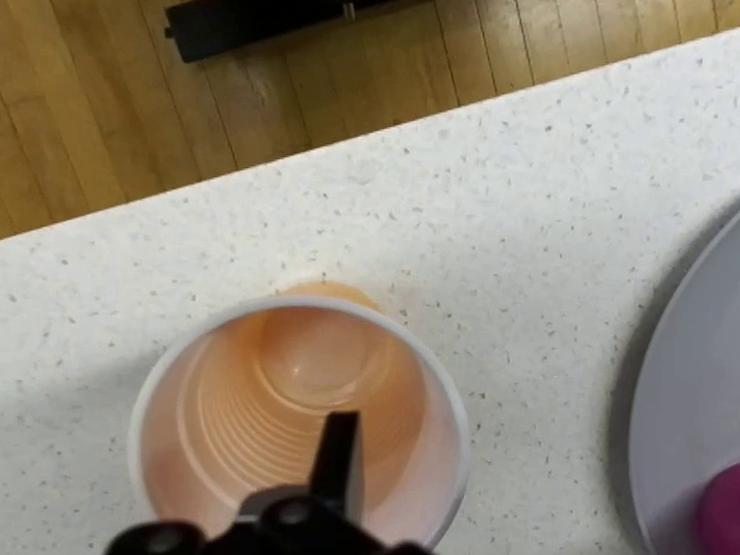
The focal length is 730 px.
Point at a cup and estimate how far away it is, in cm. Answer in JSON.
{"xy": [297, 356], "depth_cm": 31.1}
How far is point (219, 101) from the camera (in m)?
1.095
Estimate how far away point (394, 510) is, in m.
0.230
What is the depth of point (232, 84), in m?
1.089
